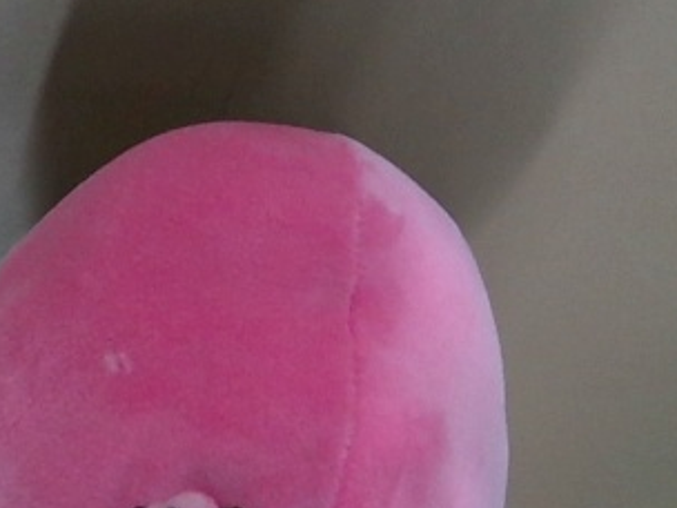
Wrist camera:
### Quick check: how far is the toy located at <221, 368> from the surface at <324, 183> (cm)? No need to be exact.
5 cm

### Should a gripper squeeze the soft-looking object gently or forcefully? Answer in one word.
Gently

### Tell me how far it is between the surface at <330, 297> and the surface at <366, 56>. In cm, please. No need to be exact.
12 cm

### I need to know: is the toy located at <221, 368> over 30 cm from the camera?
no

### Tell me the distance from the viewpoint to the surface at <673, 83>. In cm, please. No need to be exact.
31 cm

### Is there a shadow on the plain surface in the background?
Yes, there is

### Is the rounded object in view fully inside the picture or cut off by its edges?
Cut off by the edges

